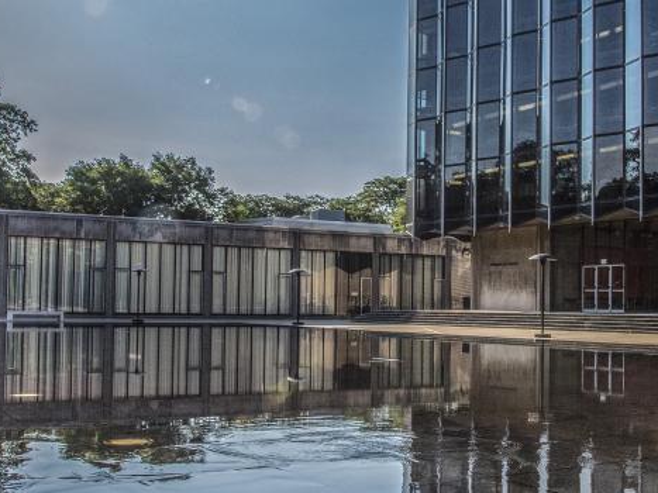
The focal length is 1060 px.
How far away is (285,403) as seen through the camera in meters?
11.1

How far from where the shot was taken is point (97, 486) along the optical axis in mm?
6201

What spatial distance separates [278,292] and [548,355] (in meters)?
37.6

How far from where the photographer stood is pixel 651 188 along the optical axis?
1403 inches

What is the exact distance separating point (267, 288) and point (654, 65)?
27165 mm

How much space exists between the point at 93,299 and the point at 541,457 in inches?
1827

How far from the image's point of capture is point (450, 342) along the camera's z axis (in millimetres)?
26821

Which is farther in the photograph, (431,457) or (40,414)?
(40,414)

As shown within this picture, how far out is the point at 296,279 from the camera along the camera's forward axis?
4402 centimetres

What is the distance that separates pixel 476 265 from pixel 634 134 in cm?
1236

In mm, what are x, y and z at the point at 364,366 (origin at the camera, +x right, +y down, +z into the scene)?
(602, 1969, 17419)

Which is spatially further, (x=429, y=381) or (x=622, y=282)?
(x=622, y=282)

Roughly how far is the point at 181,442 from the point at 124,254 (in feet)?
150

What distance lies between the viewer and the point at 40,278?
50616 millimetres

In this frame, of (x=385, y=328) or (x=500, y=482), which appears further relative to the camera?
(x=385, y=328)

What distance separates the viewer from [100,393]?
12.3 metres

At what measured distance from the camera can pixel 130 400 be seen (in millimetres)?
11486

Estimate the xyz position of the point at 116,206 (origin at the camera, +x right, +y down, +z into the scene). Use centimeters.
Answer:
(-1293, -248, 6746)

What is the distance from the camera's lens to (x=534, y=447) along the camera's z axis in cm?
768

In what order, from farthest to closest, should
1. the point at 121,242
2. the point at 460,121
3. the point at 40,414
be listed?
the point at 121,242 → the point at 460,121 → the point at 40,414

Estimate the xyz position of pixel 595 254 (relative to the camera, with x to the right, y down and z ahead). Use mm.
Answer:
(10683, 311, 41685)

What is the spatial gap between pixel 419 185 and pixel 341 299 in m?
14.3

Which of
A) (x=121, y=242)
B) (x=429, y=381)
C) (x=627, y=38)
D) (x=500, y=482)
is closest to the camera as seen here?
(x=500, y=482)
